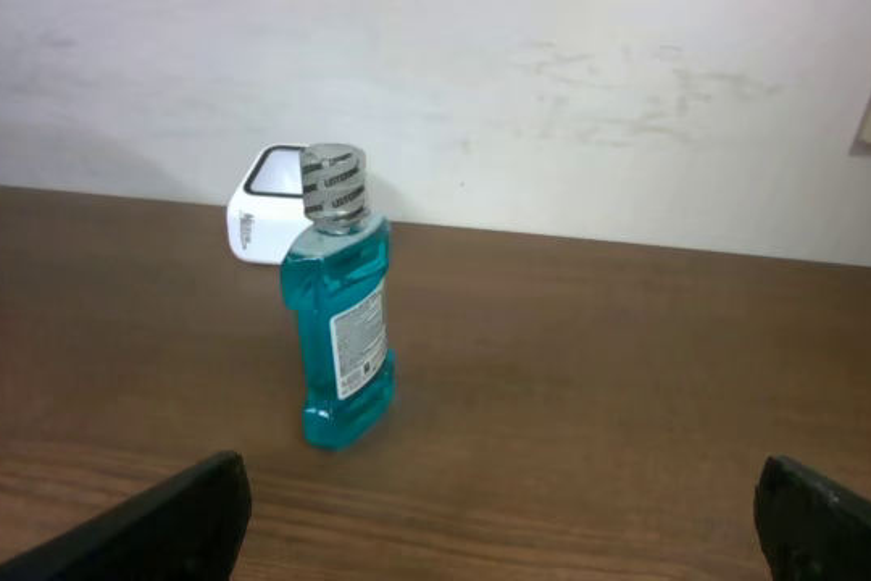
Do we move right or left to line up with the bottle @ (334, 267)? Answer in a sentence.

The bottle @ (334, 267) is positioned to the gripper's left.

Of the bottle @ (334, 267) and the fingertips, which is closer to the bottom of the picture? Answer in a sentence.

The fingertips are nearer the bottom of the picture than the bottle @ (334, 267).

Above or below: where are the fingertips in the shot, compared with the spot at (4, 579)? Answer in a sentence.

In the shot, the fingertips are above the spot at (4, 579).

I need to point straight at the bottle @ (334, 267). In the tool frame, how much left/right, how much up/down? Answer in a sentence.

Aligning the claw with the bottle @ (334, 267) in the tool frame takes 0.084 m to the left and 0.028 m down.

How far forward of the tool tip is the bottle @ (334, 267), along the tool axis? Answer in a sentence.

The forward offset of the bottle @ (334, 267) from the gripper's fingertips along the gripper's pointing direction is 0.171 m.

